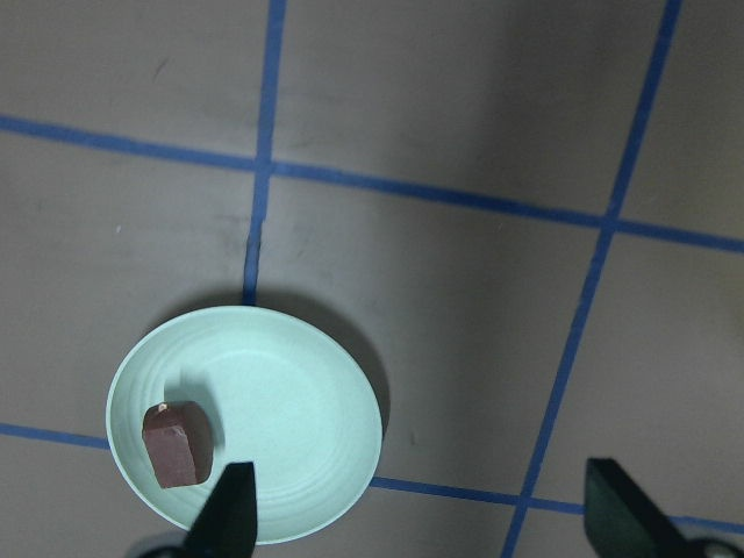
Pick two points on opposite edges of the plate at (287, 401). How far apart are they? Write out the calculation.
Real size ~ 19.6 cm
Opposite edges: (108, 395), (379, 450)
Size in the image = sqrt((379 - 108)**2 + (450 - 395)**2) = 277 px
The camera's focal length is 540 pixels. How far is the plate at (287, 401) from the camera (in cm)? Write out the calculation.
Distance from the camera = focal length * real size / size in the image = 540 * 19.6 / 277 = 38.2 cm
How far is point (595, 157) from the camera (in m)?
0.358
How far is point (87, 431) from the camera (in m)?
0.417
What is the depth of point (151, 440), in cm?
36.8
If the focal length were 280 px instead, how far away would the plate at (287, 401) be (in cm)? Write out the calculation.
Distance from the camera = focal length * real size / size in the image = 280 * 19.6 / 277 = 19.8 cm
